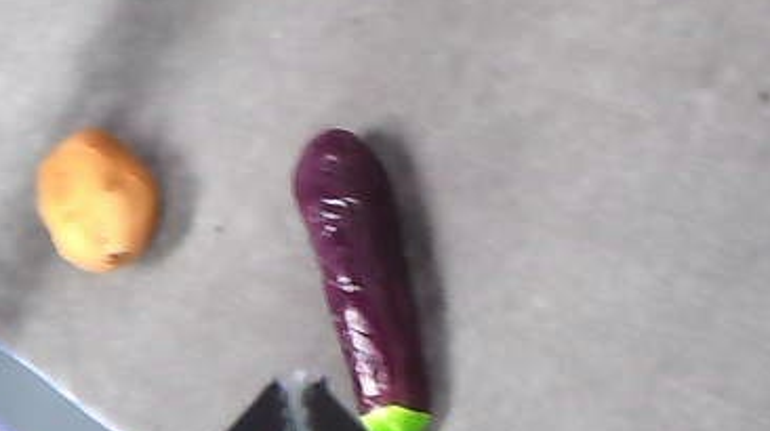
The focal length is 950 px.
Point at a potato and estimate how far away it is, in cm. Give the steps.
Position in the image: (99, 198)
Opposite edges: (66, 140), (132, 262)
Size in the image = √((132 − 66)² + (262 − 140)²) = 139 px
Actual size ≈ 8.0 cm
Depth = focal length × actual size ÷ size in the image = 950 × 8.0 ÷ 139 = 54.7 cm
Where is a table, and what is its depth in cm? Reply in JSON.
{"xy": [665, 34], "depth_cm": 40.8}
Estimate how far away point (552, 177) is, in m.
0.42
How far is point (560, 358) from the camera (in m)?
0.39
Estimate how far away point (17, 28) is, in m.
0.70
